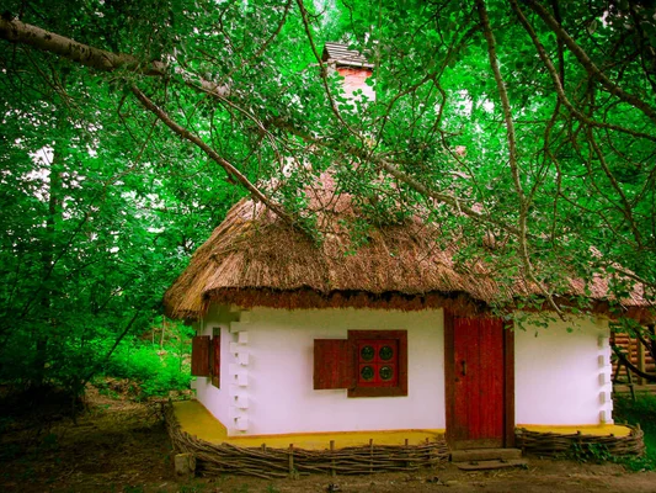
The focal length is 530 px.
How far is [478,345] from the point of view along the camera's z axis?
23.7 ft

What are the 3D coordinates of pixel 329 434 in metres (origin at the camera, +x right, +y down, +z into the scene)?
(0.02, 2.33, 6.57)

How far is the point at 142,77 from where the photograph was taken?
4.25m

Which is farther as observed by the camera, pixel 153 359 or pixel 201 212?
pixel 153 359

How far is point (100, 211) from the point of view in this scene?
7217 mm

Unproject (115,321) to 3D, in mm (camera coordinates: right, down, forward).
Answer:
(-3024, 1058, 7506)

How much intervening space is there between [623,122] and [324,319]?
213 inches

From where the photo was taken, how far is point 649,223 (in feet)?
14.4

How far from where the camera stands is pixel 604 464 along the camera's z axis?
21.7ft

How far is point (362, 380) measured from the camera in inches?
267

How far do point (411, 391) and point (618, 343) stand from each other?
8.50 metres

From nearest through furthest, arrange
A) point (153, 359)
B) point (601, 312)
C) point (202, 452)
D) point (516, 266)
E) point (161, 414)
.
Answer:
point (516, 266) → point (202, 452) → point (601, 312) → point (161, 414) → point (153, 359)

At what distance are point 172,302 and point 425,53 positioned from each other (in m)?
5.46

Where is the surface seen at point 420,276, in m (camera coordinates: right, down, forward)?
(1.14, 0.37, 6.52)

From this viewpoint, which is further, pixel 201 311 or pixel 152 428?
pixel 152 428

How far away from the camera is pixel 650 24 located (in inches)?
78.5

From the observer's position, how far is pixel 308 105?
5054 mm

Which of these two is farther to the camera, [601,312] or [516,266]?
[601,312]

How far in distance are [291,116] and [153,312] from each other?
198 inches

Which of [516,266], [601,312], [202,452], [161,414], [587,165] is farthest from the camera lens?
[161,414]

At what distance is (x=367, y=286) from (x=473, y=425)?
2510 mm

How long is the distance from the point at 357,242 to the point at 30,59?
3.74 metres

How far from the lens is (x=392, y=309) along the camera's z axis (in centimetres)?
681
